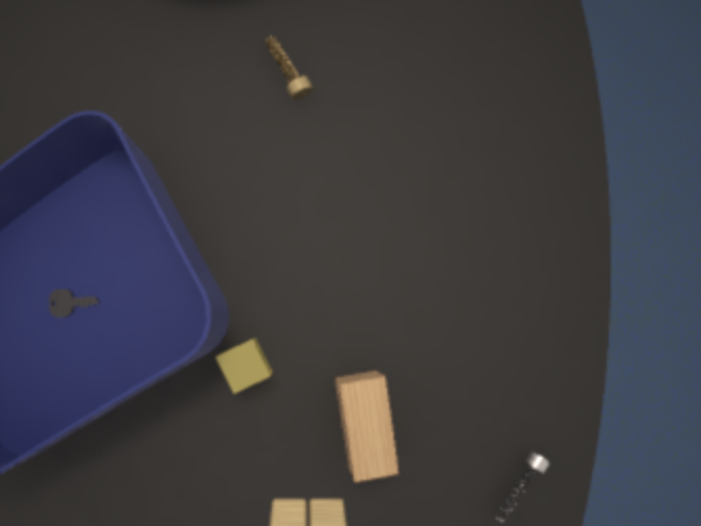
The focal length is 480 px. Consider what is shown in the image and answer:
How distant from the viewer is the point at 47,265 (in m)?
0.33

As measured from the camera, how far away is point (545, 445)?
1.182 feet

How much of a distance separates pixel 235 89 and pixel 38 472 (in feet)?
1.17

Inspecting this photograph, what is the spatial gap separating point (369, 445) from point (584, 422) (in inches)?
7.99

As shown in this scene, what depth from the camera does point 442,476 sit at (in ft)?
1.14

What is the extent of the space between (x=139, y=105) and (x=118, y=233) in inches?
4.31

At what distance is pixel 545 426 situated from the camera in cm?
36.2

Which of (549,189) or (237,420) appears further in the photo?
(549,189)

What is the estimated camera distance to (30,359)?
0.32m

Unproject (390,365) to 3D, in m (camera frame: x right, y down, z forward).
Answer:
(0.030, 0.076, 0.353)

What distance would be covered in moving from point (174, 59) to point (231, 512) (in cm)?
37.3

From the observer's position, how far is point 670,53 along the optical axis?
1537mm

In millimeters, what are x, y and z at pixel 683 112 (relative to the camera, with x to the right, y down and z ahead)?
(1278, -640, 1504)

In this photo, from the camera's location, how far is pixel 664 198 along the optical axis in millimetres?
1437

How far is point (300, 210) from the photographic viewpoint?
0.36 m

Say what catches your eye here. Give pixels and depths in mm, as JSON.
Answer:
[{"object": "bin", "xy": [3, 286], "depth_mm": 321}, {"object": "bolt", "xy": [522, 483], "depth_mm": 342}, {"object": "block", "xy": [243, 365], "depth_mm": 313}, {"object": "key", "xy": [68, 302], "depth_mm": 323}]
